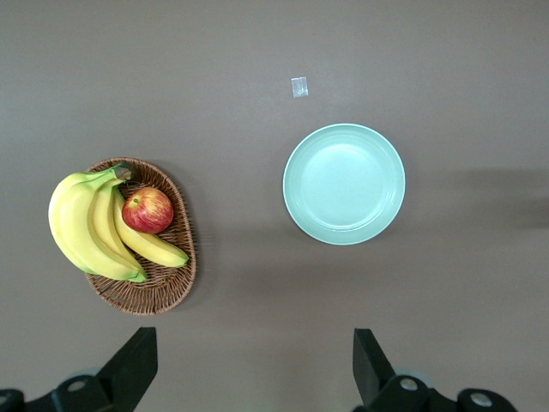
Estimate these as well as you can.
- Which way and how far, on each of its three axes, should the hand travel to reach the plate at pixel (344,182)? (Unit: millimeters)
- Shift 122 mm right, 73 mm up and 401 mm forward.
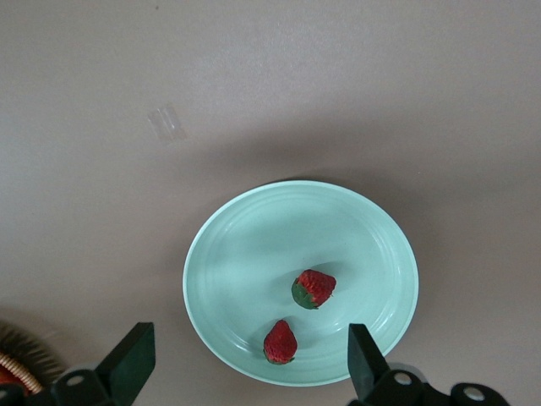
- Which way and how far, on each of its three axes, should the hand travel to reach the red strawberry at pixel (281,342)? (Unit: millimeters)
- Shift 17 mm right, 71 mm down and 124 mm forward.
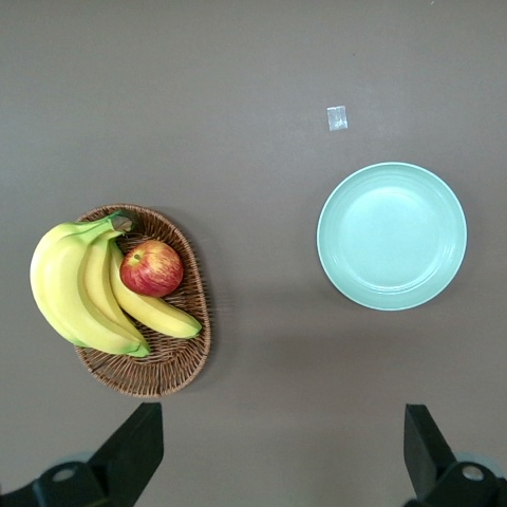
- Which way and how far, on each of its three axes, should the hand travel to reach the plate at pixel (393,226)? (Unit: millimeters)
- Shift 122 mm right, 70 mm up and 403 mm forward.
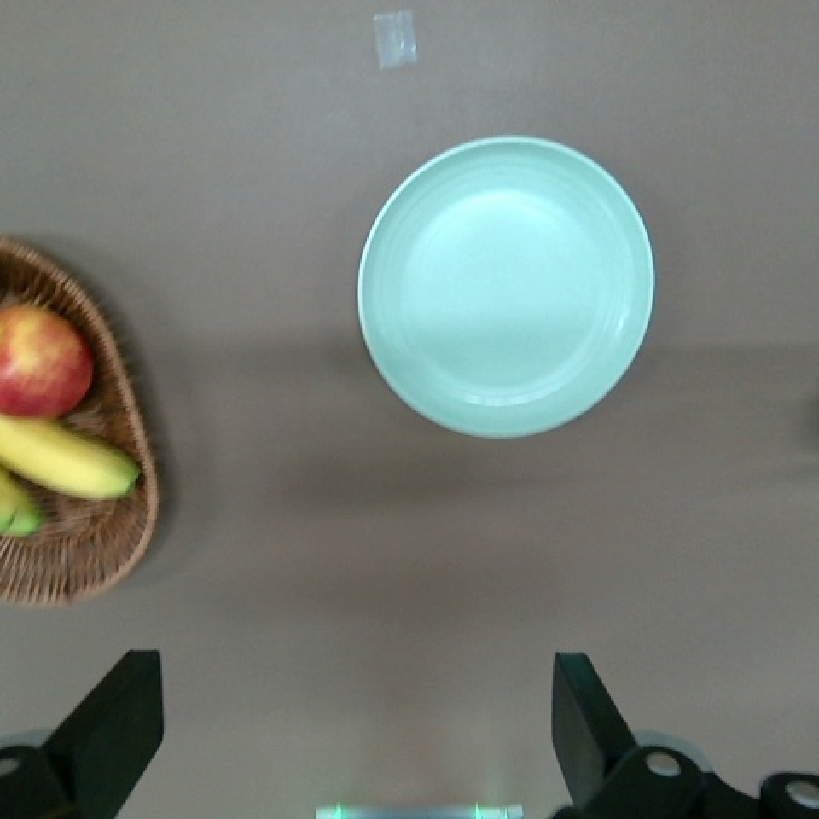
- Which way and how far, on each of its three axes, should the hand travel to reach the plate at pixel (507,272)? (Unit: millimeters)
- Shift 83 mm right, 136 mm up and 305 mm forward.
